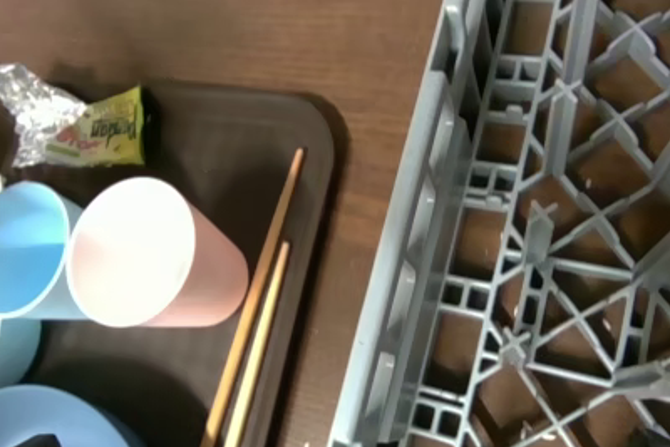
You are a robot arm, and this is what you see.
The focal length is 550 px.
Q1. Grasp planning: width of the pinkish cup near column 156, row 270? Tell me briefly.
A1. Close to 9.1 centimeters.

